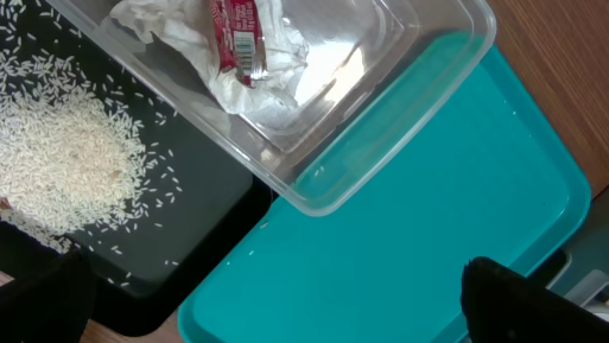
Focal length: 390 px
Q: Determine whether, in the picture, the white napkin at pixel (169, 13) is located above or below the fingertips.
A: Above
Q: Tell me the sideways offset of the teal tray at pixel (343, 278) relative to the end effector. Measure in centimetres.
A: Right by 6.7 centimetres
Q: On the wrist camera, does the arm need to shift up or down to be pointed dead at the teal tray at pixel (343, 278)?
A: Down
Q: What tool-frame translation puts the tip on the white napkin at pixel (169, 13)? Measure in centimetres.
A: Left by 7.6 centimetres, up by 3.1 centimetres and forward by 20.3 centimetres
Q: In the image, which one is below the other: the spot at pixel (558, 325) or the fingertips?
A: The spot at pixel (558, 325)
